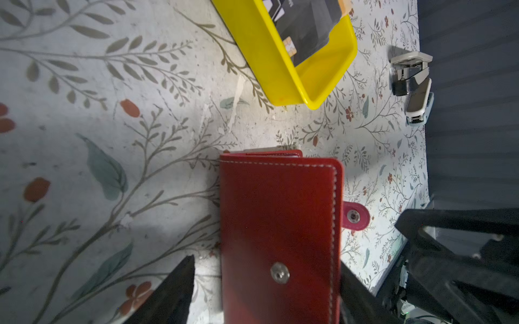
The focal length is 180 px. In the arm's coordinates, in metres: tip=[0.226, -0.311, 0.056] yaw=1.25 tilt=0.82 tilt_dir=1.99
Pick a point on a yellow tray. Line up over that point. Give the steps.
Yellow tray: at (319, 71)
Where the gripper would land: (258, 265)
Offset right in the image ≈ 0.075 m
Offset up in the image ≈ 0.125 m
Image right, in the arm's axes = (cos(yaw), sin(yaw)) = (cos(1.25), sin(1.25)) = (0.315, 0.949)
Image up, in the arm's axes = (-sin(yaw), cos(yaw)) = (-0.949, 0.315)
Move = offset right · image right + offset up · image up = 0.075 · (0.315, 0.949) + 0.125 · (-0.949, 0.315) = (-0.095, 0.111) m
New position = tip + move = (0.226, -0.311) + (-0.095, 0.111) = (0.131, -0.200) m
Length of the move = √((-0.095)² + 0.111²) = 0.146 m
Lined up already (within 0.02 m)? 0.146 ≥ 0.02, so no
